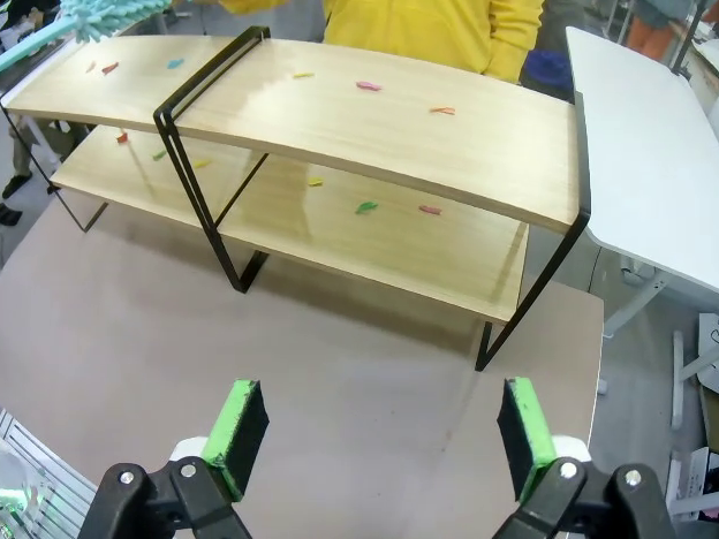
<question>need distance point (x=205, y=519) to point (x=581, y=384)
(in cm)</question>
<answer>I get 65.0cm.</answer>
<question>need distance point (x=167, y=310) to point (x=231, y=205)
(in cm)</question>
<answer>I get 23.1cm.</answer>
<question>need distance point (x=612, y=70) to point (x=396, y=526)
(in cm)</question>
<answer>I get 143.9cm.</answer>
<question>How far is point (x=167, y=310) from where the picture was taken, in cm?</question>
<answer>That's 65.4cm.</answer>
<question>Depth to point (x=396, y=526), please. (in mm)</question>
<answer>The depth is 480mm.</answer>
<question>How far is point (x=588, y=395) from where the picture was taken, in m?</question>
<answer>I'd estimate 0.573m.</answer>
